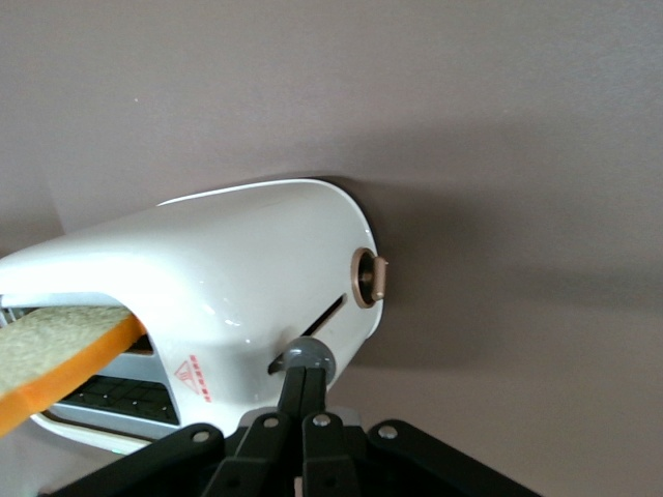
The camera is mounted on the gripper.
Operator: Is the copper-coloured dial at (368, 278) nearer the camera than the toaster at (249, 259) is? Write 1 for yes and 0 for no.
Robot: 0
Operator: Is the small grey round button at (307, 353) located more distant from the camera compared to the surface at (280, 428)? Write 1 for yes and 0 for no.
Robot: 1
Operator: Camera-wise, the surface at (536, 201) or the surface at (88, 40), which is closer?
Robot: the surface at (536, 201)
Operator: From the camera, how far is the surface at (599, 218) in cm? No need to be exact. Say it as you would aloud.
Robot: twenty-three centimetres
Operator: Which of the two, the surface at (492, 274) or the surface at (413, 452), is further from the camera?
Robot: the surface at (492, 274)
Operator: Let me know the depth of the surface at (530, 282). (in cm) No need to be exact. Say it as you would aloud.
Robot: twenty-six centimetres
